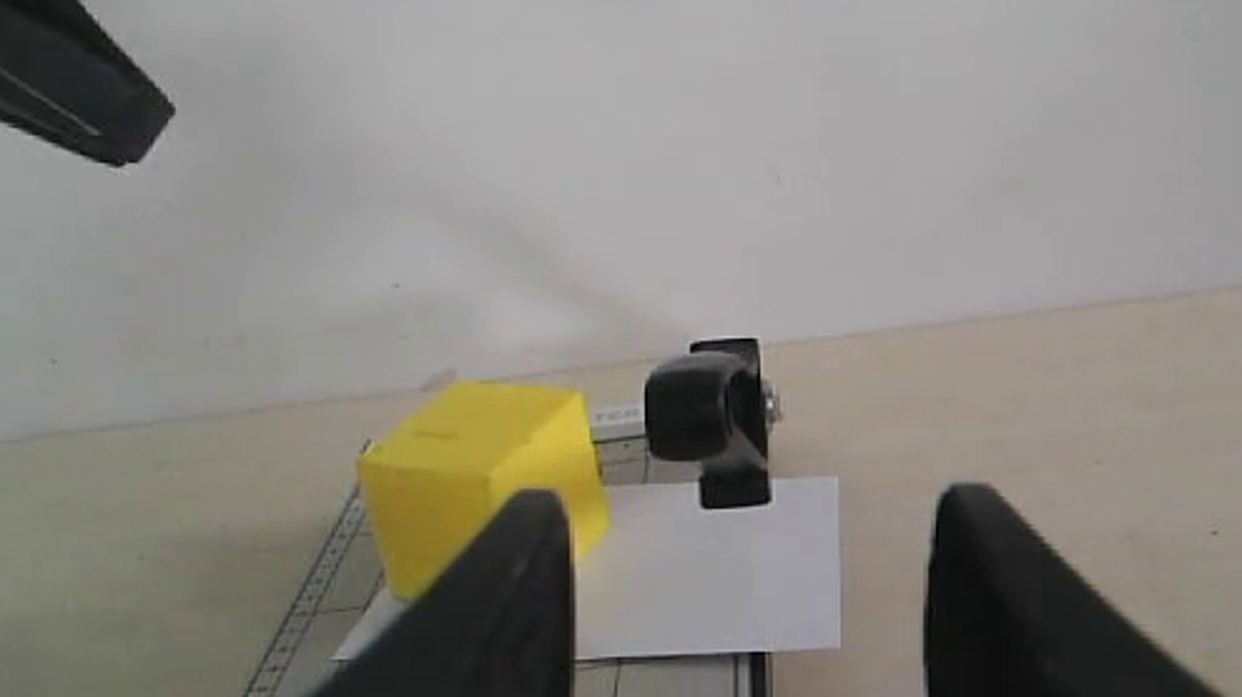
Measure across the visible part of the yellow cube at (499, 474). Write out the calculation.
Physical size: about 8.4 cm
Opposite edges: (366, 507), (593, 452)
Size in the image = sqrt((593 - 366)^2 + (507 - 452)^2) = 234 px
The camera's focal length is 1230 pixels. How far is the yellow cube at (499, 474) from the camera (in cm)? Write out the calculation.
Depth = focal length * physical size / size in the image = 1230 * 8.4 / 234 = 44.2 cm
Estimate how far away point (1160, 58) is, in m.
0.642
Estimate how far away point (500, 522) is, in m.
0.108
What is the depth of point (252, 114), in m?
0.656
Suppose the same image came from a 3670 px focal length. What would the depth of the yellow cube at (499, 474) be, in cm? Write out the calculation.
Depth = focal length * physical size / size in the image = 3670 * 8.4 / 234 = 131.7 cm
